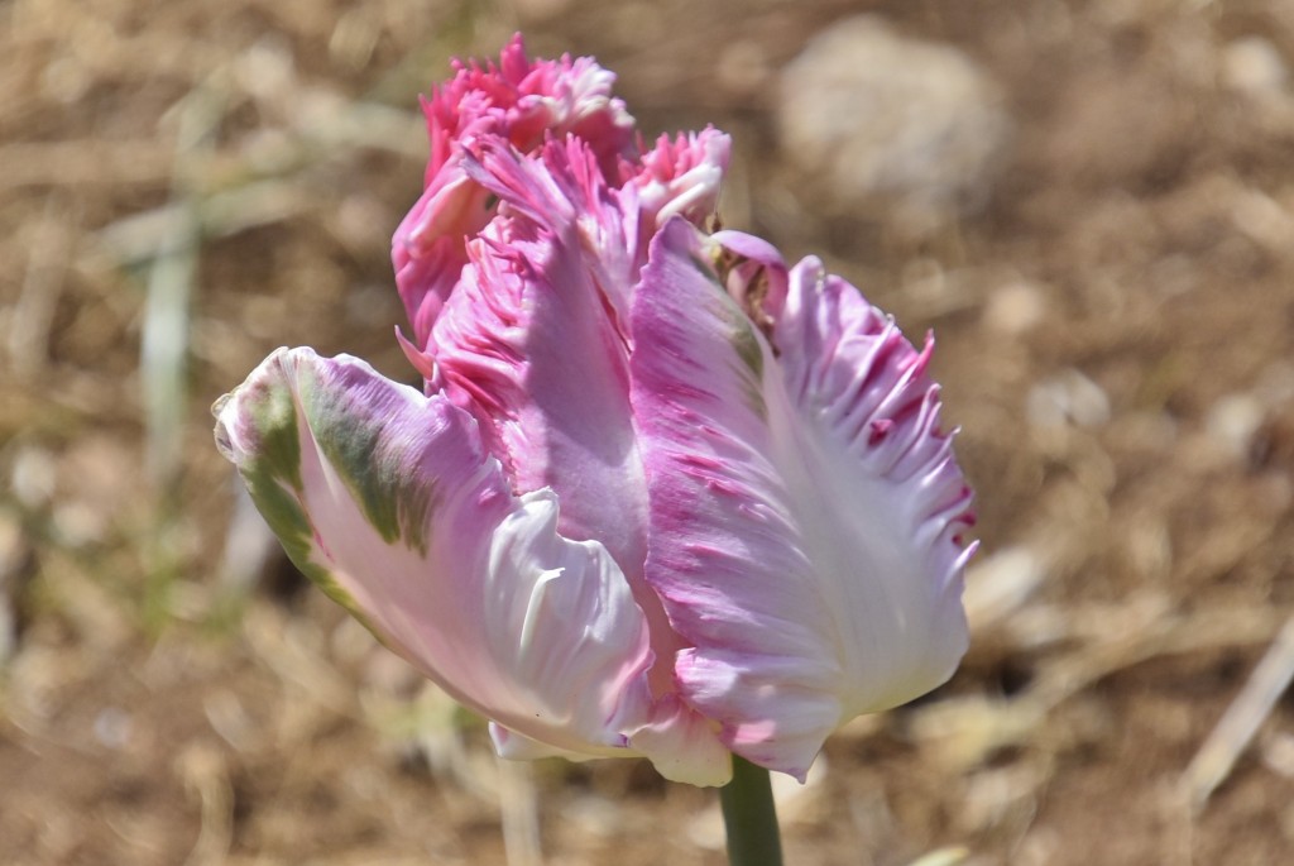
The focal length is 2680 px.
Depth of the pink and white petal at (x=791, y=507) from the viewer (inches)? Digits only.
11.2
Please determine how far apart the pink and white petal at (x=791, y=507) and the tulip flower at (x=621, y=454) are. [inches] Digits only.
0.8
depth from camera for the tulip flower at (x=621, y=454)
[inches] Digits only.
11.0
Looking at this photo, what's the depth of the spot at pixel (x=566, y=226) (inches)? Digits only.
11.0
